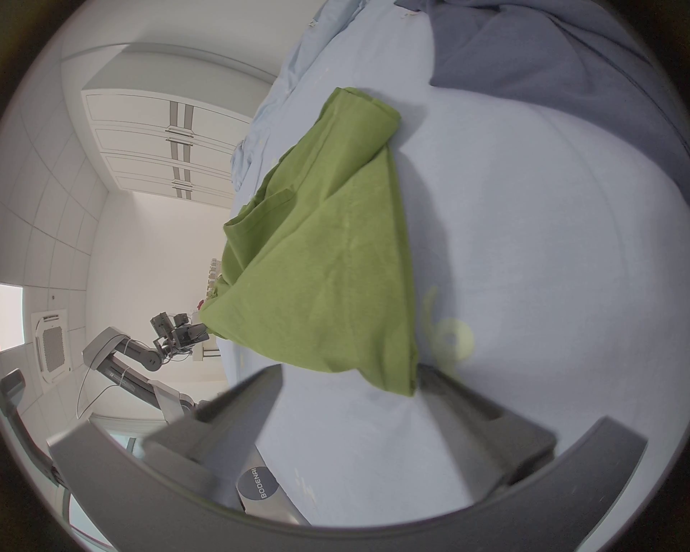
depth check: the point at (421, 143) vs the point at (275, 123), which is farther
point at (275, 123)

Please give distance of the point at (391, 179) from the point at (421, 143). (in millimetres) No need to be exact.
28

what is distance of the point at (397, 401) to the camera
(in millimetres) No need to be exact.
79

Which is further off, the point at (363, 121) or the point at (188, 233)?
point at (188, 233)

